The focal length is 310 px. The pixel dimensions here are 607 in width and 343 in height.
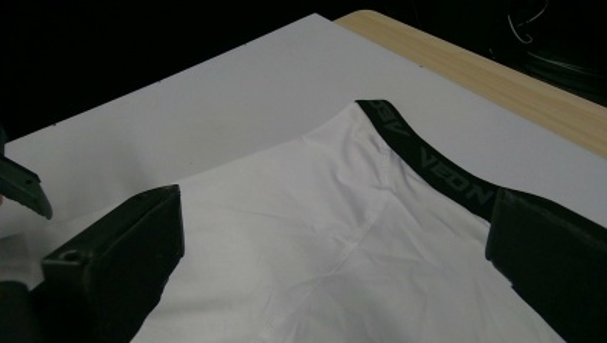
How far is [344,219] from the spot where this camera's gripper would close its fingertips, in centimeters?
12.7

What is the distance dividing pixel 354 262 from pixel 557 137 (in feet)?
0.699

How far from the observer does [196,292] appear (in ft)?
0.690

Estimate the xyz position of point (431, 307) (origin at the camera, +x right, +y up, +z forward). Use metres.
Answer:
(0.077, -0.083, 0.187)

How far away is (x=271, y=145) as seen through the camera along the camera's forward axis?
298 mm

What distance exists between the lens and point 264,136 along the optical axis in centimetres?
30.7

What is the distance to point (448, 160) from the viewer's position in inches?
10.25

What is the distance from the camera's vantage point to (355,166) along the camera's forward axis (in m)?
0.265

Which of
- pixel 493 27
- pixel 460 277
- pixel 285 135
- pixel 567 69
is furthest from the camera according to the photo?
pixel 567 69

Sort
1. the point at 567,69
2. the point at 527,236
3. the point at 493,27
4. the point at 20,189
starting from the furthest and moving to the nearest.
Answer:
the point at 567,69, the point at 493,27, the point at 20,189, the point at 527,236

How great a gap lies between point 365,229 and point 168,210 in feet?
0.564

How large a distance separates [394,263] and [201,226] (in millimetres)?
148

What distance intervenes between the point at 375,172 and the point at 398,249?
6.9 cm

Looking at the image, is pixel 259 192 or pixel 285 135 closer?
pixel 259 192

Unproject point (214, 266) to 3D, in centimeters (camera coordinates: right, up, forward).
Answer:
(-6.4, -6.8, 22.2)

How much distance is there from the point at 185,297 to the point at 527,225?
0.664 ft

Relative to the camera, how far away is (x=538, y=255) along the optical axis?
71mm

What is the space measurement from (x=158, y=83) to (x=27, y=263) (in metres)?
0.240

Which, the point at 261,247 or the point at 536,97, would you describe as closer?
the point at 261,247

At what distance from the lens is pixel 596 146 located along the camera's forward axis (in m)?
0.282

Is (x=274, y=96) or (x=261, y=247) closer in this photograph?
(x=261, y=247)

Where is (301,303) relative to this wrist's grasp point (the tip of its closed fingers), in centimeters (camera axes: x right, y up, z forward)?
(-1.0, -7.7, 8.4)

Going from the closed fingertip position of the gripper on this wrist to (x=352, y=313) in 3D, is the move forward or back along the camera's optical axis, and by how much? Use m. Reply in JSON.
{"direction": "forward", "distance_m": 0.077}

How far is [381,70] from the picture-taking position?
35.6 centimetres

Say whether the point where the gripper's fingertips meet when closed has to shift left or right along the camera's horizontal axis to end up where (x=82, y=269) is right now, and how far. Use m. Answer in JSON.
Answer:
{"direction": "left", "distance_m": 0.047}

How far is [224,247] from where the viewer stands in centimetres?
23.1

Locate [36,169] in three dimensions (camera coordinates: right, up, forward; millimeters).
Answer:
(-268, 2, 310)
